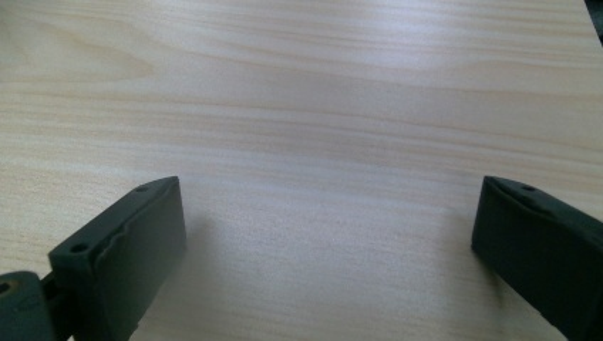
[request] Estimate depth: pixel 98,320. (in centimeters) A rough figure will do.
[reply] Approximately 5 cm.
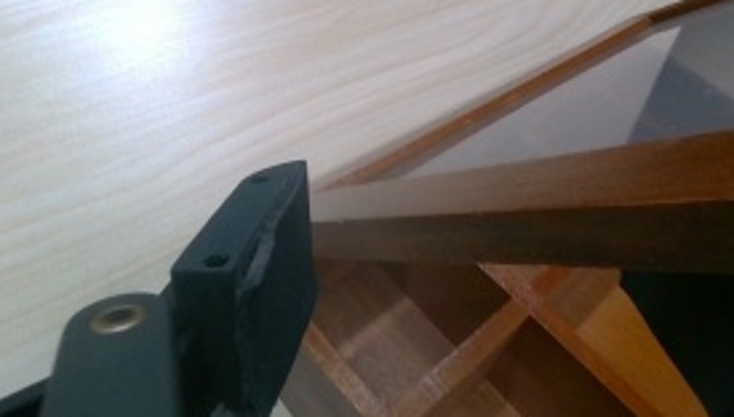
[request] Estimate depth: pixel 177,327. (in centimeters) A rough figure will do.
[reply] Approximately 7 cm.
